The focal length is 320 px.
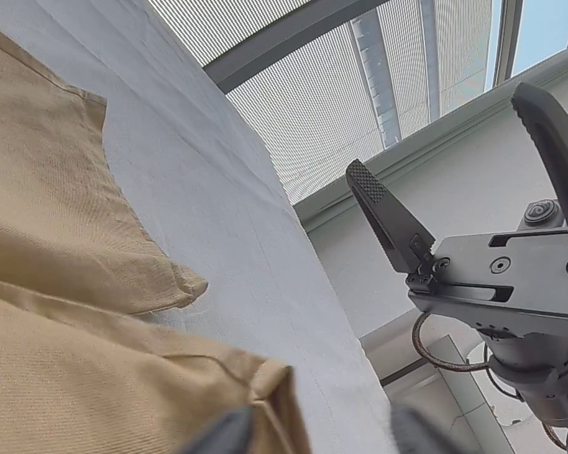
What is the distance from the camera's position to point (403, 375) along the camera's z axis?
2043 millimetres

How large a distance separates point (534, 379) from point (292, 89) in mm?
1441

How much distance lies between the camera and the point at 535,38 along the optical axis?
157.1cm

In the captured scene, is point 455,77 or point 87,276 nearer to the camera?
point 87,276

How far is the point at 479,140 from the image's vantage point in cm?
182.0

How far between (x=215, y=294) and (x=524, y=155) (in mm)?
2159

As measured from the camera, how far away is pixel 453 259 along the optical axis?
0.560 ft

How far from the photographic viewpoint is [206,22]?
1080mm

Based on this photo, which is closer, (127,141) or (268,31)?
(127,141)

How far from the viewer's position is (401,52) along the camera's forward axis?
4.594 feet

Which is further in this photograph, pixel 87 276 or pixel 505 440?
pixel 505 440

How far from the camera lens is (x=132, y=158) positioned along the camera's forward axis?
31.6cm

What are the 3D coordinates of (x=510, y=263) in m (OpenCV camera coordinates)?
(0.111, 0.017, 0.134)

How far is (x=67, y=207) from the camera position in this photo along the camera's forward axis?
0.613ft

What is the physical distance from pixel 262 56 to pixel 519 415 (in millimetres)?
2544

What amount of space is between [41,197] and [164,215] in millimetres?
150

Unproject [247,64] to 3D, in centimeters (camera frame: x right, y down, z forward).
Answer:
(-14.8, -62.8, 117.8)

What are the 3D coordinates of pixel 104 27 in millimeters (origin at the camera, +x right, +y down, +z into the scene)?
(-275, -300, 410)

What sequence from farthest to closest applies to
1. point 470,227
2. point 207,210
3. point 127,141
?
point 470,227, point 207,210, point 127,141

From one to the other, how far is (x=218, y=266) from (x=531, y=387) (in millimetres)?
315

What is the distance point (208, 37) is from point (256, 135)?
48.1cm

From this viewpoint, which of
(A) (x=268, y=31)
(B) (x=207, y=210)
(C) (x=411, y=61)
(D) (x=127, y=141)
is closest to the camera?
(D) (x=127, y=141)

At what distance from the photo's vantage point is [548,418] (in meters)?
0.146
